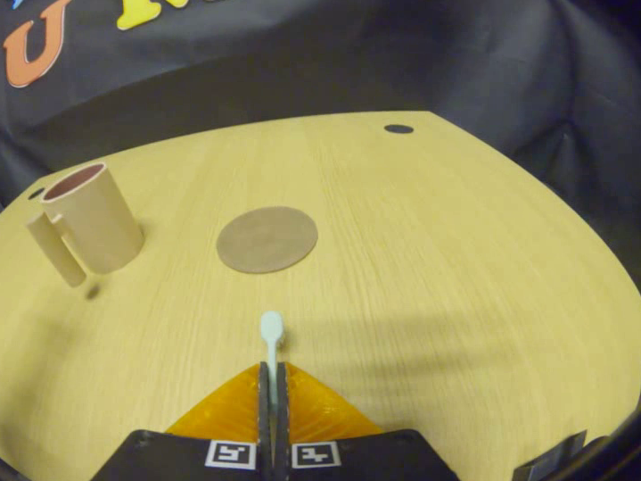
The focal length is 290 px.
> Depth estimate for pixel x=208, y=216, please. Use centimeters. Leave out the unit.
30.9
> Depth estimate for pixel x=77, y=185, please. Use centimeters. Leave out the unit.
22.1
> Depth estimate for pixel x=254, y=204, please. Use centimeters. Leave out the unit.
31.9
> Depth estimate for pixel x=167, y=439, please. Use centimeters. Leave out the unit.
5.8
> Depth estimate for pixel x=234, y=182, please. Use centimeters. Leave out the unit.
36.7
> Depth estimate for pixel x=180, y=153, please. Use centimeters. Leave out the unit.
49.0
